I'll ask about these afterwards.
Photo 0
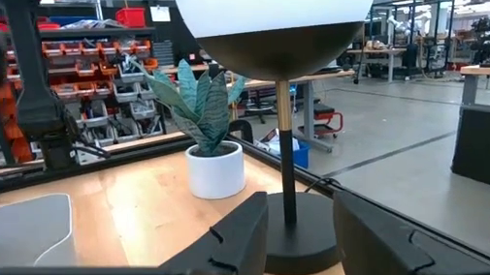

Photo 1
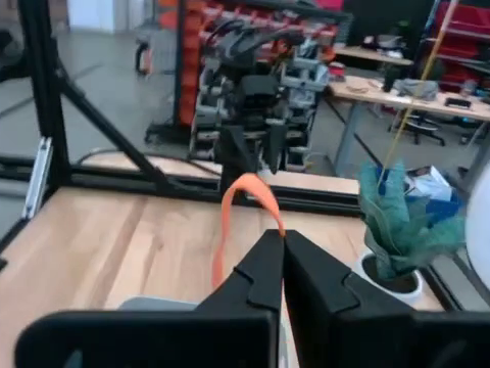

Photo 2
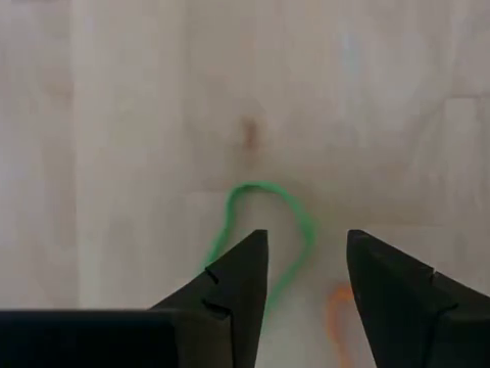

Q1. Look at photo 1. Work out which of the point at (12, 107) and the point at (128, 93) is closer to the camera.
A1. The point at (12, 107).

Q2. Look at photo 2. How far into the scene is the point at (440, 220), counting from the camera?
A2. 0.11 m.

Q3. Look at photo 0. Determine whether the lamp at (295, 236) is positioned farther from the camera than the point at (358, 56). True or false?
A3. False.

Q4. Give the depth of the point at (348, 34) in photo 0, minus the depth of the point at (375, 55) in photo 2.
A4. 0.16 m.

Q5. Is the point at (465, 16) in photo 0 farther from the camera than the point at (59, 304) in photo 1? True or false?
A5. True.

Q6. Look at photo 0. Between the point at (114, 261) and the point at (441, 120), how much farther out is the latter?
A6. 3.27 m.

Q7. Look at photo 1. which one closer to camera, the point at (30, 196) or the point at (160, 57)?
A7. The point at (30, 196).

